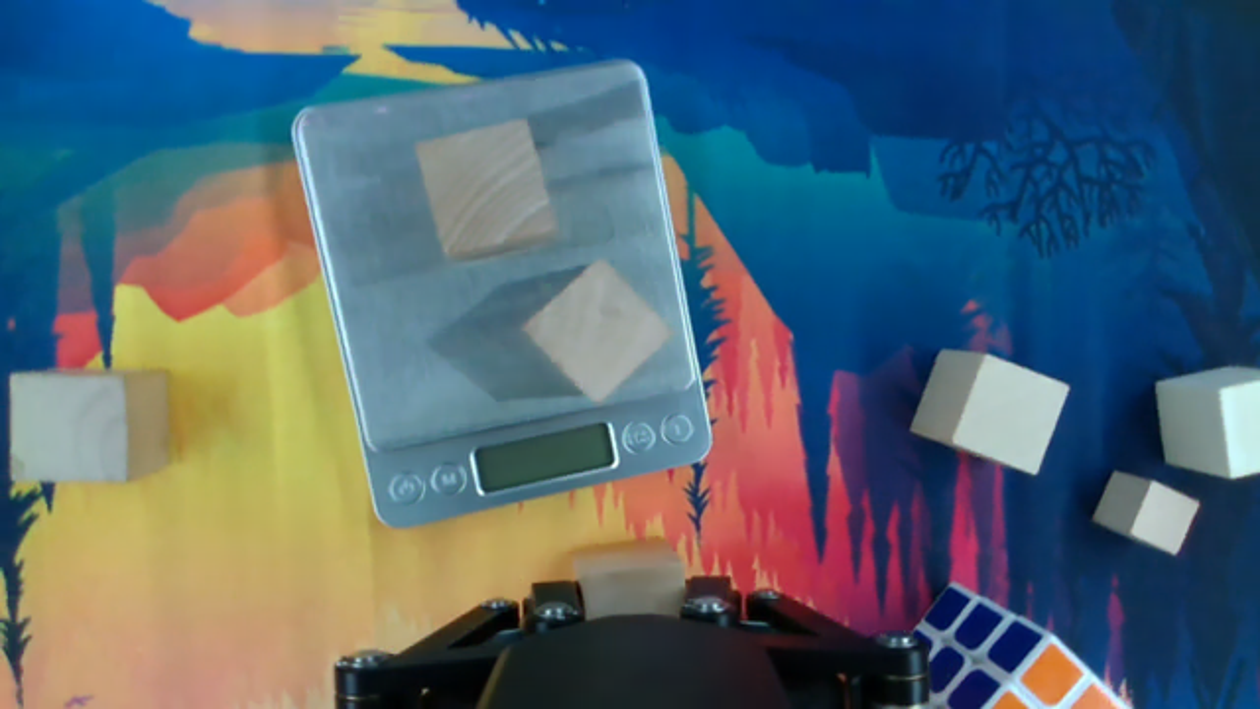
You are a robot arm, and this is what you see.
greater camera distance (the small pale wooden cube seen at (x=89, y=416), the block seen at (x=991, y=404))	the block
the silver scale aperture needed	104 millimetres
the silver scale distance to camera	273 millimetres
